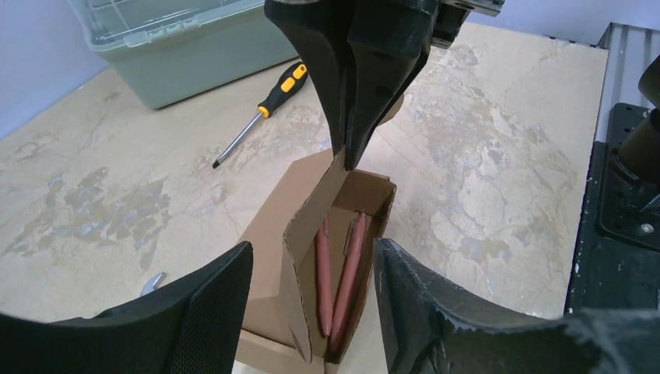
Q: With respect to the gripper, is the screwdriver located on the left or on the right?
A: left
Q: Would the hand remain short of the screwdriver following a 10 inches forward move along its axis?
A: Yes
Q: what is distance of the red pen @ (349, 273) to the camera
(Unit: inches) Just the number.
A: 11.9
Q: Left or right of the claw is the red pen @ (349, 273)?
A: right
